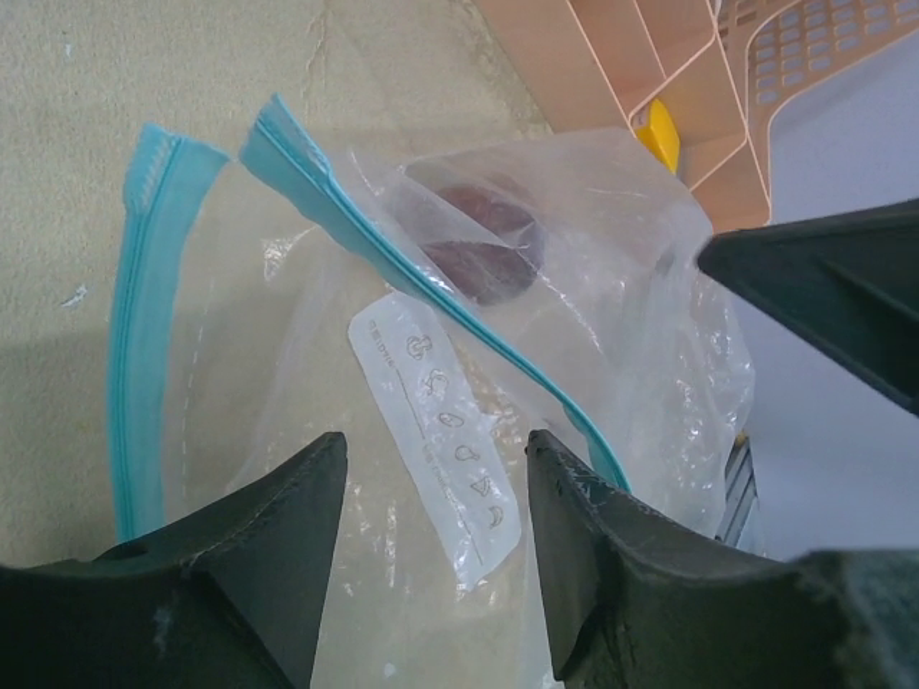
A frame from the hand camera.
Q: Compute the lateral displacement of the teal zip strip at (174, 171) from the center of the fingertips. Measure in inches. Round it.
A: Left: 3 inches
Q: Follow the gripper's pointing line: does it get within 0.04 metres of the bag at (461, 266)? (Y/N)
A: Y
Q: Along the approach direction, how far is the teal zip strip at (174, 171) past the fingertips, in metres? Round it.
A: 0.05 metres
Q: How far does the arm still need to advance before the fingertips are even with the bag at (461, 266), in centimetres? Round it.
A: 10 centimetres
